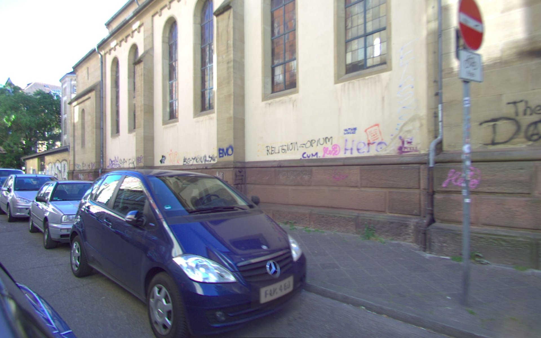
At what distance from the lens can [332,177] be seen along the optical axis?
664cm

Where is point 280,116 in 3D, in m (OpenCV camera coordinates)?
(0.39, -1.41, 7.87)

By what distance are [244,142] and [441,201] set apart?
18.3 feet

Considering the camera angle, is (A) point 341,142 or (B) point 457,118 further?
(A) point 341,142

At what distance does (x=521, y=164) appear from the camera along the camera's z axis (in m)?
4.07

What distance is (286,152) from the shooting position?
25.3 ft

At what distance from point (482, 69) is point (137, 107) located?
13.0 metres

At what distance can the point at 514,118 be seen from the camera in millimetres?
4268

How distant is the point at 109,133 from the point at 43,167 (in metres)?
18.1

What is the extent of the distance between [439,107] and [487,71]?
7.61 ft

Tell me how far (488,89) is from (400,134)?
1.61 m

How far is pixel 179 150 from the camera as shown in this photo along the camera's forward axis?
1134cm

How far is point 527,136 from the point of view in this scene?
13.6 ft

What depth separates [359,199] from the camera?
617 centimetres

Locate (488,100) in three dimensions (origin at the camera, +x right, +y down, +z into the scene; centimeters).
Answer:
(351, -104, 445)

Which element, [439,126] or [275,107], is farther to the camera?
[275,107]

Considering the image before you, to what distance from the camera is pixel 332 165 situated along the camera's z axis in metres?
6.69

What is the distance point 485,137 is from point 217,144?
670cm

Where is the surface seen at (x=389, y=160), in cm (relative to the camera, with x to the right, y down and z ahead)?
(255, -15, 581)

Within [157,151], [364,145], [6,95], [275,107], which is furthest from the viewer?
[6,95]

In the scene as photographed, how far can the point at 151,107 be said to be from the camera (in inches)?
504

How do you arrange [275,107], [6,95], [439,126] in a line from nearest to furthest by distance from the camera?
[439,126] < [275,107] < [6,95]

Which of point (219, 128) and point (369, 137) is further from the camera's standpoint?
point (219, 128)
